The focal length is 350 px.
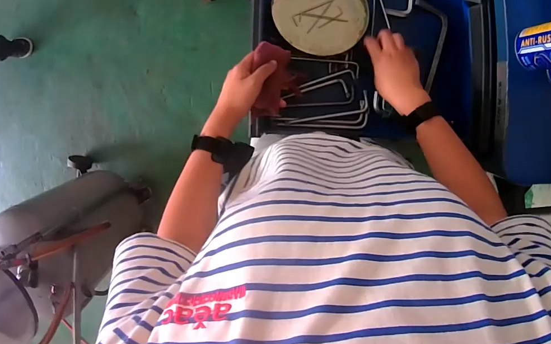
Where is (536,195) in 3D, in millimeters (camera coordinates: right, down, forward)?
(796, 90, 828)

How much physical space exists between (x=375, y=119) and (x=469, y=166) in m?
0.236

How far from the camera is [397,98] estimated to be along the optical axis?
0.479 meters

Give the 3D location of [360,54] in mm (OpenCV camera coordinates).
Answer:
(154, -208, 580)

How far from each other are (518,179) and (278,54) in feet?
1.389

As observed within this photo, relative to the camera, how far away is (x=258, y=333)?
0.583 ft

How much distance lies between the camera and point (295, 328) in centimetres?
17.8

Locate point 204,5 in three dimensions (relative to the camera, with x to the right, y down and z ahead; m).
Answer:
(-0.282, -0.662, 1.239)

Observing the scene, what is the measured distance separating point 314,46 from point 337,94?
9.4 cm

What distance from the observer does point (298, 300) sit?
192 millimetres

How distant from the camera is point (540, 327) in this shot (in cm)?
15.8

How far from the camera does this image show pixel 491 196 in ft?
1.250

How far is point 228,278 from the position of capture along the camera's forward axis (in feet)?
0.698

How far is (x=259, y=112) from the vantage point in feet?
1.687

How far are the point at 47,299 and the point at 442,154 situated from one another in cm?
100.5

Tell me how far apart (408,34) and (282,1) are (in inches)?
9.68

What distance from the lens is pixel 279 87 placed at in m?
0.522
